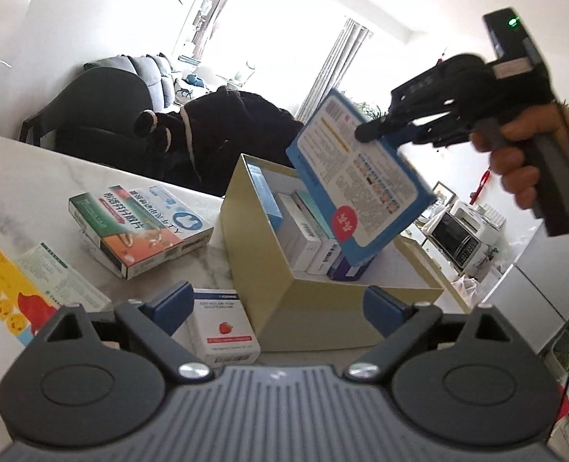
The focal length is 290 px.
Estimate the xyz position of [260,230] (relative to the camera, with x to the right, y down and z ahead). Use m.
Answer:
(-0.026, 0.000, 0.316)

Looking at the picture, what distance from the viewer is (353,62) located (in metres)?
4.104

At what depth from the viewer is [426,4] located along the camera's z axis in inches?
87.04

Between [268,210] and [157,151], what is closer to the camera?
[268,210]

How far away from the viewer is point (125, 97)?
88.8 centimetres

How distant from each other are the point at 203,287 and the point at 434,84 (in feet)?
1.052

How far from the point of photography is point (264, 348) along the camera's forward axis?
0.294 meters

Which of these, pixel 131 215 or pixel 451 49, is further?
pixel 451 49

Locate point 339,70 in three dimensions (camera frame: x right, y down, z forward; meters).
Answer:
(0.921, -2.629, 4.188)

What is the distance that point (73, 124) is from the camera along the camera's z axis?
2.834 feet

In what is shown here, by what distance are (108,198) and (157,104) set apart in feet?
6.044

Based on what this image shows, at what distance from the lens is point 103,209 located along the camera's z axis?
0.994 feet

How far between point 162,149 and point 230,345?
0.759 metres

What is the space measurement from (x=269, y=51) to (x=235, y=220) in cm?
443.6

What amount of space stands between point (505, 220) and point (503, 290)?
0.817 m

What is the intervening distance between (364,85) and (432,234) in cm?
299.6

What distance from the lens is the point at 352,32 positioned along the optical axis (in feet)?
12.510

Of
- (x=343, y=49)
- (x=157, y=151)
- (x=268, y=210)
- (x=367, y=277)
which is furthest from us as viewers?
(x=343, y=49)

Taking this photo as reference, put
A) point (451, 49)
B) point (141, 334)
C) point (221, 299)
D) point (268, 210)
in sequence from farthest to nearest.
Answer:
point (451, 49), point (268, 210), point (221, 299), point (141, 334)

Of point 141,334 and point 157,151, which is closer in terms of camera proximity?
point 141,334

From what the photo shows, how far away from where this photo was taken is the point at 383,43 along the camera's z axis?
12.136ft

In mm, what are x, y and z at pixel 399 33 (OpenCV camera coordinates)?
(1659, -2789, 3165)

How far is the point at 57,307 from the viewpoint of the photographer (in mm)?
194
